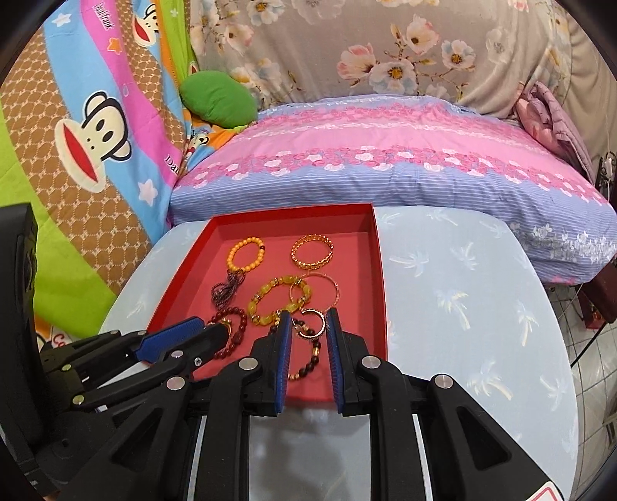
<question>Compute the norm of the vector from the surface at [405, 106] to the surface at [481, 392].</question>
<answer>0.966 m</answer>
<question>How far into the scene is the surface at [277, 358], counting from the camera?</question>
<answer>0.083 m</answer>
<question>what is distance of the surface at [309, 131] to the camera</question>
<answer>0.615 m</answer>
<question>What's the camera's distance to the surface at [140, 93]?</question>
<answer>0.384 m</answer>
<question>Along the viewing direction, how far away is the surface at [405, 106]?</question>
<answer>0.748 m</answer>
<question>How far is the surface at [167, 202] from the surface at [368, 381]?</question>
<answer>0.553 m</answer>
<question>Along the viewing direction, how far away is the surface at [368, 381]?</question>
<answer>0.071 m</answer>
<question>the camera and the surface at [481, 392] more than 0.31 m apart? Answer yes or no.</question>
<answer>no</answer>
